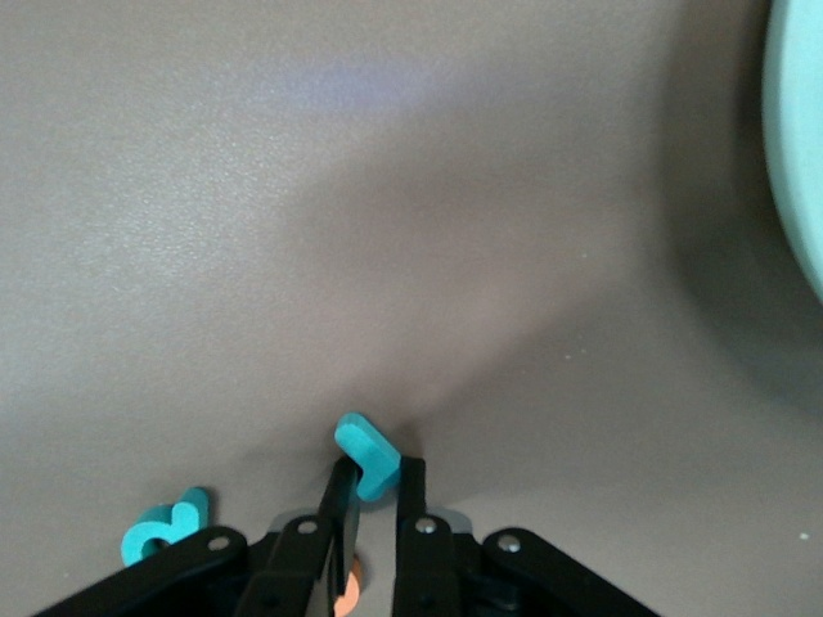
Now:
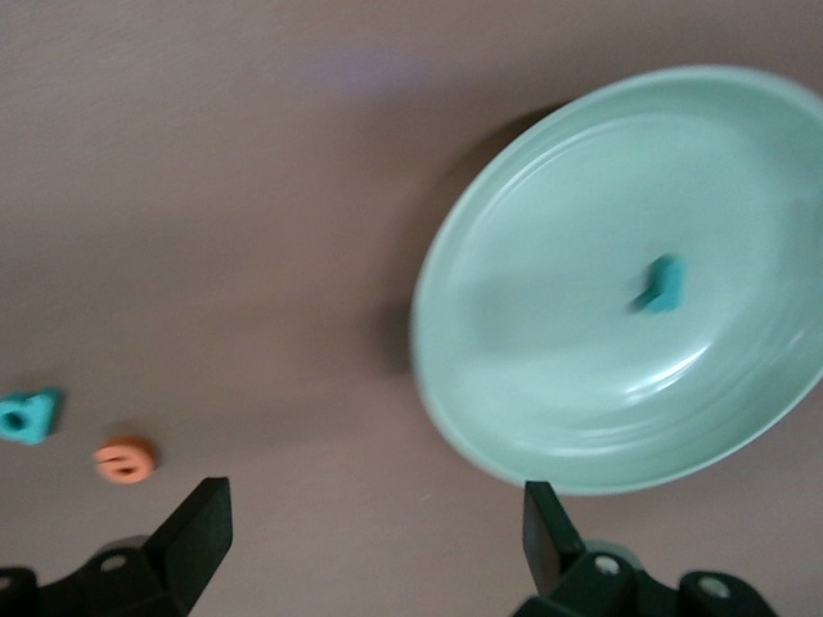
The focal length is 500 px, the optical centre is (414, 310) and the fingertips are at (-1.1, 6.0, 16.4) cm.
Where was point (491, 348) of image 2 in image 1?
out of view
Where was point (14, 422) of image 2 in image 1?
[160, 544]
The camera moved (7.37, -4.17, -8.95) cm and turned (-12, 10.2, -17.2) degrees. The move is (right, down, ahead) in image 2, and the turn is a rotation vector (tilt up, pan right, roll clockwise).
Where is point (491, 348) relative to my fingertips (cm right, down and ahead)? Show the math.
Same point in image 1: out of view, so can't triangulate
Depth ≈ 23.7 cm
Right of the camera = (x − centre x) × depth ÷ focal length = (491 − 414) × 23.7 ÷ 500 = 3.6 cm
Down from the camera = (y − centre y) × depth ÷ focal length = (348 − 310) × 23.7 ÷ 500 = 1.8 cm
Offset = (right, down, depth) − fingertips = (3.6, 1.8, 23.7) − (-1.1, 6.0, 16.4) = (4.7, -4.2, 7.3) cm
Would closing now pinch that exact spot? no
